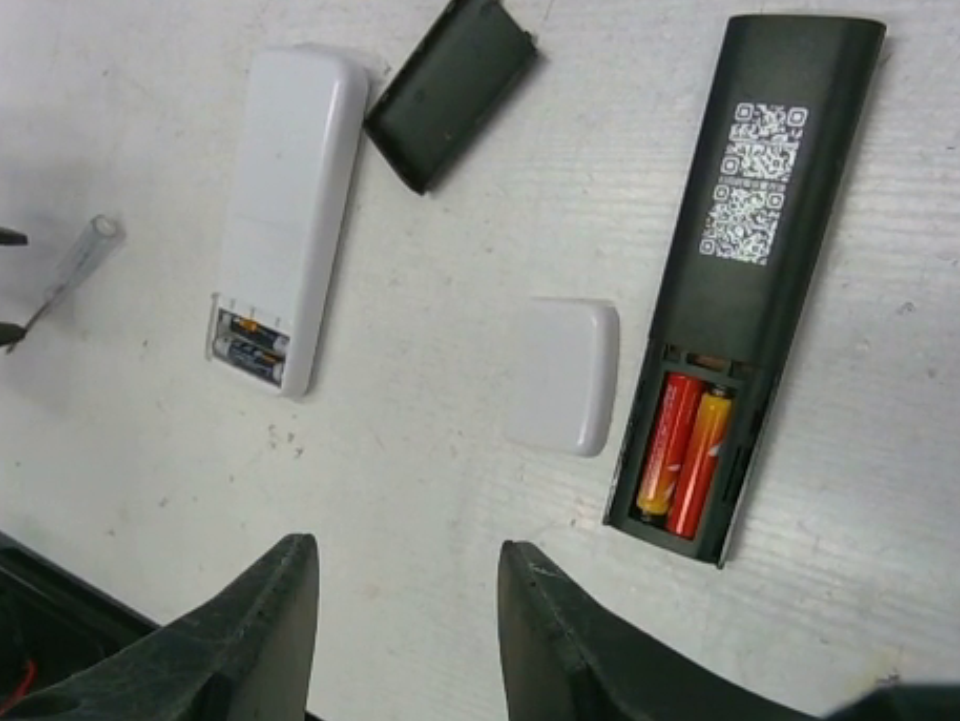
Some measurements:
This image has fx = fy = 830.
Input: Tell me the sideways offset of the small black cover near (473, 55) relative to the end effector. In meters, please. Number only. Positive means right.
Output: +0.021
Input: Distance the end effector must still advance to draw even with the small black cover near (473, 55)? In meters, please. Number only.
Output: 0.199
